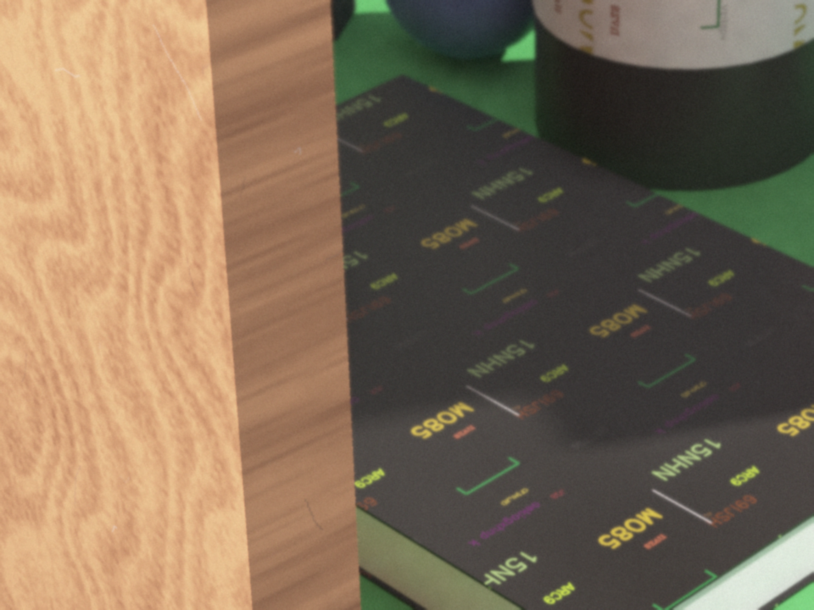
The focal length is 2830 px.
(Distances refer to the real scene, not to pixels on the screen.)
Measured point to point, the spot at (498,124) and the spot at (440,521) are 19.0 centimeters apart.
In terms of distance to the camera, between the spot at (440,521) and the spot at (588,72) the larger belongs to the spot at (588,72).
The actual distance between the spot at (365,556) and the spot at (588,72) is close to 19.9 centimeters.
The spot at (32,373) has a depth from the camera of 46.1 centimeters.
